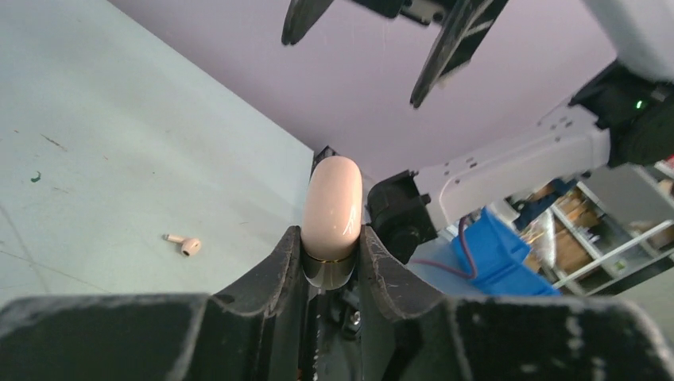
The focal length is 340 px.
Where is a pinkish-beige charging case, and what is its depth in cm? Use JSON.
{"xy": [334, 208], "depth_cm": 12.2}
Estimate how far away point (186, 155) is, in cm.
40.9
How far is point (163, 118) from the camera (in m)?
0.423
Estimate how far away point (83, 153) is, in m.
0.315
